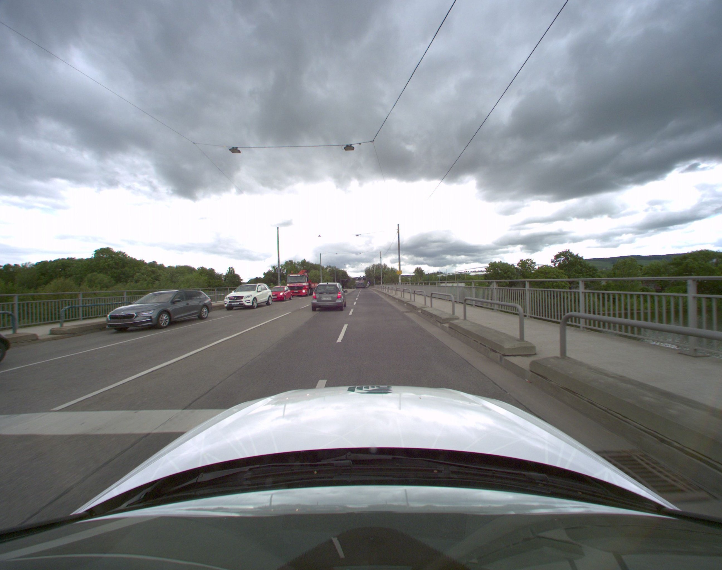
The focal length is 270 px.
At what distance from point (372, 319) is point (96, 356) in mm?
8431

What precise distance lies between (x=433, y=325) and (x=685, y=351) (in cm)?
594

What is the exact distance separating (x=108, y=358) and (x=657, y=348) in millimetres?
11356

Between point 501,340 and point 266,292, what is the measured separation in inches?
732

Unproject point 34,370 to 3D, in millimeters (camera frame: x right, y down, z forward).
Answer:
(-6496, 1690, 5287)

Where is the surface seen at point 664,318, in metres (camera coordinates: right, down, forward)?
(5.54, 0.64, 5.01)

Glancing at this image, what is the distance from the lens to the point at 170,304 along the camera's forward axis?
11.0 meters

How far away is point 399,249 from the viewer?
145 ft

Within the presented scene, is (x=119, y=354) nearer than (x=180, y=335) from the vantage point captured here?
Yes

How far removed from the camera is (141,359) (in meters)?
5.79

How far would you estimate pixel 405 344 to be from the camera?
270 inches

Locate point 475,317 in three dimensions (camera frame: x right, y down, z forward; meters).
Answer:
(4.10, 1.26, 10.16)

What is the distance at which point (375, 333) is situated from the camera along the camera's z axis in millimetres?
8438

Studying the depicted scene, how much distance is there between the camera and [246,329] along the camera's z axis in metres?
9.05

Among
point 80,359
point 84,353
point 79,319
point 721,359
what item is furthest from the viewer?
point 79,319

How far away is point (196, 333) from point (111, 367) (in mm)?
3875

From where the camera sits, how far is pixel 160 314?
10409mm

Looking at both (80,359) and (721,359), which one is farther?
(80,359)

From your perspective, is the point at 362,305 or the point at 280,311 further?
the point at 362,305

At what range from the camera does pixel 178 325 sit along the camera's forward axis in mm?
11443

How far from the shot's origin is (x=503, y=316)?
9992mm

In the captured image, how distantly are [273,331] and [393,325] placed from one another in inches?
161

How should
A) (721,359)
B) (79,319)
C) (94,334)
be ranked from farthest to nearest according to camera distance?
(79,319) > (94,334) > (721,359)
